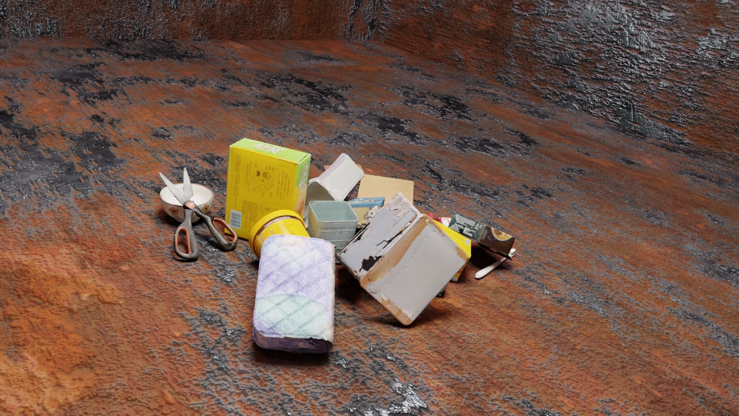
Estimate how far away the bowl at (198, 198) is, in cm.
118.3
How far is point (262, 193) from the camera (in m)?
1.09
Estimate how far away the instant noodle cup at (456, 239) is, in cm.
114.4
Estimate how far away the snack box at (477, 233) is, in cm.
121.0
